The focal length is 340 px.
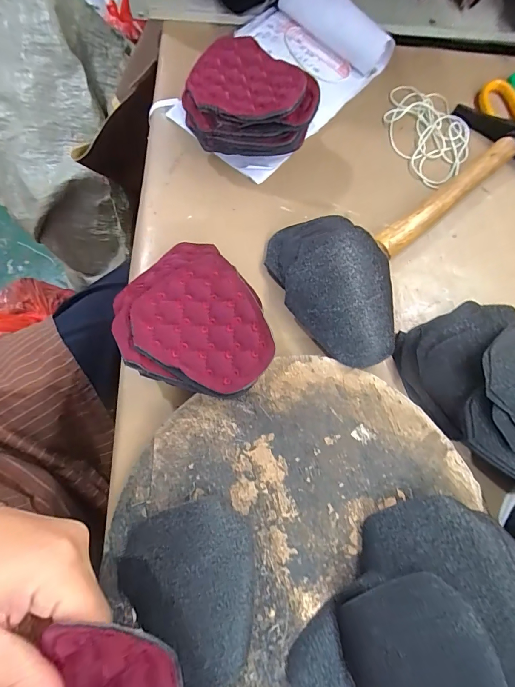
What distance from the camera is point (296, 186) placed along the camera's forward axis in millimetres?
341

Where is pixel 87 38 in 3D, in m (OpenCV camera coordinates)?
(-0.321, -0.574, 0.644)

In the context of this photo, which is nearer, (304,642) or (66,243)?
(304,642)

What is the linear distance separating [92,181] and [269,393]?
0.618 meters

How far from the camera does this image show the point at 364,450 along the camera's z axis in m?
0.262

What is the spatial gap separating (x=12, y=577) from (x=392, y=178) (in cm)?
42.1

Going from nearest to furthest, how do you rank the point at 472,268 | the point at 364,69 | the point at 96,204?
the point at 472,268 < the point at 364,69 < the point at 96,204

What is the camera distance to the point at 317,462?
0.258 meters

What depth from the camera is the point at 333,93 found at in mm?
367

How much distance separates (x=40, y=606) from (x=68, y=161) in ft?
2.441

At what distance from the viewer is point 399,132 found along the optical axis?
36.8cm

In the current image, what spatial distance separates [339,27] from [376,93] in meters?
0.075

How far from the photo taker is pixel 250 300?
0.247 meters

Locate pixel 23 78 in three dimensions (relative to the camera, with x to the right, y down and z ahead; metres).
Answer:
(-0.419, -0.474, 0.613)

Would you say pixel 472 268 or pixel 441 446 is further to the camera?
pixel 472 268

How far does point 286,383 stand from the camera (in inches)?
10.77

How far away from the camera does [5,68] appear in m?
0.613

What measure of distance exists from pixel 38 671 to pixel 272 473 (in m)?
0.157

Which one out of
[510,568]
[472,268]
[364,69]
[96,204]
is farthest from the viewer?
[96,204]

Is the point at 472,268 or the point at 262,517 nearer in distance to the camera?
the point at 262,517

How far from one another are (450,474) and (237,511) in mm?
164

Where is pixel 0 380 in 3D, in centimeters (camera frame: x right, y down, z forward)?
(-25.6, 3.7, 34.1)

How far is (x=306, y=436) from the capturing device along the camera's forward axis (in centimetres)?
26.3
